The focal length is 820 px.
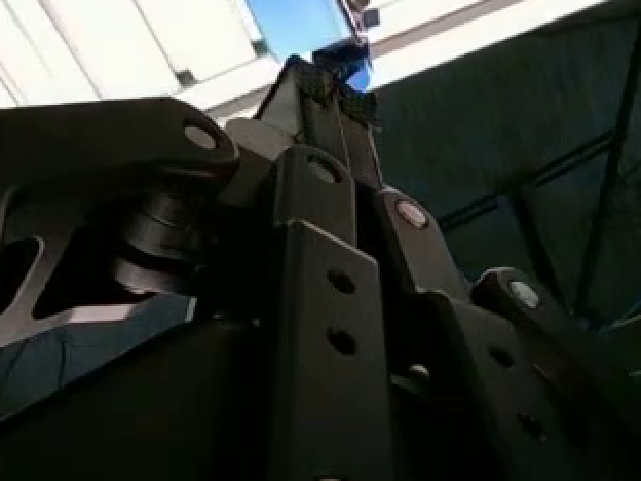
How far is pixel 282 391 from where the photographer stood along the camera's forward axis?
2.98 inches

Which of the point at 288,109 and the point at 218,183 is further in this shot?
the point at 288,109

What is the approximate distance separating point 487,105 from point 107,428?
1258 millimetres

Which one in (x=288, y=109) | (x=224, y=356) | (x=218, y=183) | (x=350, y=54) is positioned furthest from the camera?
(x=350, y=54)

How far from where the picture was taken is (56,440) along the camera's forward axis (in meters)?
0.068

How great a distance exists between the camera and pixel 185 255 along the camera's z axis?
111mm

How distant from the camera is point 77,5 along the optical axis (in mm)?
353

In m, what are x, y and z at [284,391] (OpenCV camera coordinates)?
(-0.003, 0.014, 0.076)

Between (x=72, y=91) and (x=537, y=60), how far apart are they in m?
0.983

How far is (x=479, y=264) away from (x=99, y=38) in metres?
1.144

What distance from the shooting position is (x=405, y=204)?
0.131 meters

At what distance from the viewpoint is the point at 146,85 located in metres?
0.377

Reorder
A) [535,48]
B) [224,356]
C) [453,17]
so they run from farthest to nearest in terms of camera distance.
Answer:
[535,48] → [453,17] → [224,356]

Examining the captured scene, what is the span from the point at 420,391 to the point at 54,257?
0.151ft

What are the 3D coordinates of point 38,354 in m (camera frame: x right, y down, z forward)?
(-0.570, 0.230, 1.621)

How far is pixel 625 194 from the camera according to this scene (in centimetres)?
137.8

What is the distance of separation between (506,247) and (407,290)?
134.0 cm

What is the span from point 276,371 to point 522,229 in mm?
1356

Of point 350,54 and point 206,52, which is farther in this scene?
point 206,52

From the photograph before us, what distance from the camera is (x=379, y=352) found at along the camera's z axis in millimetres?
89

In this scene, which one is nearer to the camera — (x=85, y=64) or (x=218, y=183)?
(x=218, y=183)

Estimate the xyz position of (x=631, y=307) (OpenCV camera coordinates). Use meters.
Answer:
(0.559, 0.118, 1.518)

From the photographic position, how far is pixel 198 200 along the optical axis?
0.359 feet
